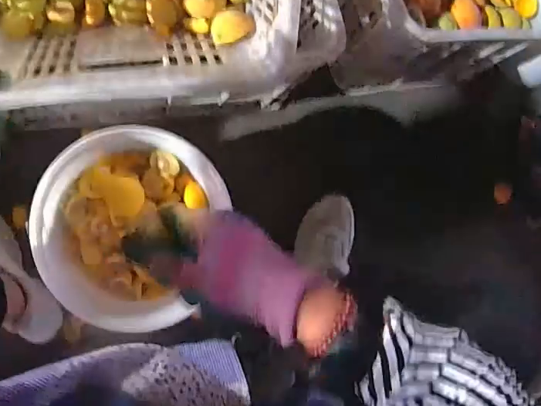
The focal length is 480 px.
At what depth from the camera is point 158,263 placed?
325 millimetres

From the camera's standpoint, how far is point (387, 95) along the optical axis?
89.9cm

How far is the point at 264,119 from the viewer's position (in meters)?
0.853

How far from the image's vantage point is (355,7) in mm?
705

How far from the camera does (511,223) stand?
0.963 metres

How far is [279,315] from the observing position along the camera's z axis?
12.36 inches

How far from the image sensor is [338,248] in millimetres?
785

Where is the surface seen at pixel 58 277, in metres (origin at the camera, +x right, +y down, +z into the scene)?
(-0.266, 0.096, 0.554)

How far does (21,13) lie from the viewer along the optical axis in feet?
1.672

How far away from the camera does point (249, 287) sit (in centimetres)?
31.6

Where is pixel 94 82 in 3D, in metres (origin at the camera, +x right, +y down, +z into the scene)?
(-0.171, -0.123, 0.442)
